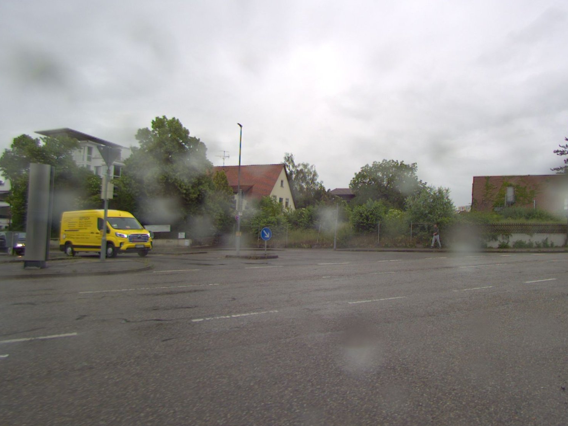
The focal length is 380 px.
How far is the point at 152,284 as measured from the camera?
8695 mm

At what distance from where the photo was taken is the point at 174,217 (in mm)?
35478

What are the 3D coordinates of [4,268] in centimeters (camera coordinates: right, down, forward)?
(-726, 140, 1049)

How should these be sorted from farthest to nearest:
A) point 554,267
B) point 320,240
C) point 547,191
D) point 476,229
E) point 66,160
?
point 547,191
point 66,160
point 320,240
point 476,229
point 554,267

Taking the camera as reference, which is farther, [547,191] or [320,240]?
[547,191]

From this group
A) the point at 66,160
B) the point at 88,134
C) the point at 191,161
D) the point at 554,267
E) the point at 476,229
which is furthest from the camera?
the point at 88,134

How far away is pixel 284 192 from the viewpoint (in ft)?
185

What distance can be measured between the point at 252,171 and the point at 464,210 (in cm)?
3320

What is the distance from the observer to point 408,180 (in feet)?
215

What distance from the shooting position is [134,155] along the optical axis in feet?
108

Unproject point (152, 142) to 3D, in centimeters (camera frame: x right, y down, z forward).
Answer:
(-1105, -572, 3314)

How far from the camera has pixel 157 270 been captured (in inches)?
435

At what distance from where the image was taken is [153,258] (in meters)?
14.6

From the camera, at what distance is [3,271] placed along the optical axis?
1033 centimetres

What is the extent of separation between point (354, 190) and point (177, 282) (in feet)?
215

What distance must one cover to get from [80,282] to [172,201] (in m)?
26.9

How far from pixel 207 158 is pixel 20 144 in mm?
20349

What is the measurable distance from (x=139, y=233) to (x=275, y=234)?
13716 millimetres

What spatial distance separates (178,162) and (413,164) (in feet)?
175

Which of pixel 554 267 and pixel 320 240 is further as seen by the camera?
pixel 320 240

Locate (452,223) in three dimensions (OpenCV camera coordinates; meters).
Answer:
(12.23, 0.74, 26.35)

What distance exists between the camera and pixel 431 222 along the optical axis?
87.2ft

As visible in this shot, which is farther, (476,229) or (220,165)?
(220,165)
